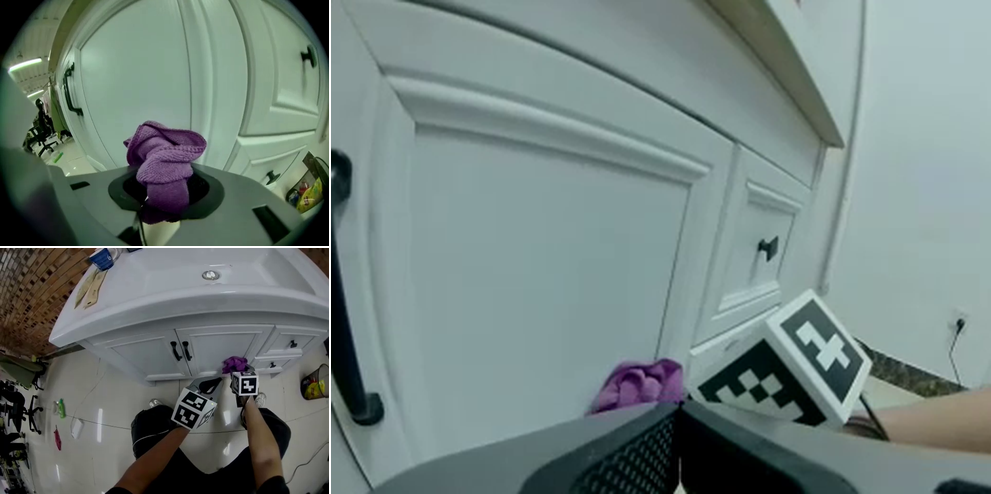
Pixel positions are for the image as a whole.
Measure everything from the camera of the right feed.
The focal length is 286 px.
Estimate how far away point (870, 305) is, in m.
1.185
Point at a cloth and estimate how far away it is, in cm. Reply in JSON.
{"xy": [638, 387], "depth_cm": 22.5}
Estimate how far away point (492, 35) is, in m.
0.092
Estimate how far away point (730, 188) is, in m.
0.267
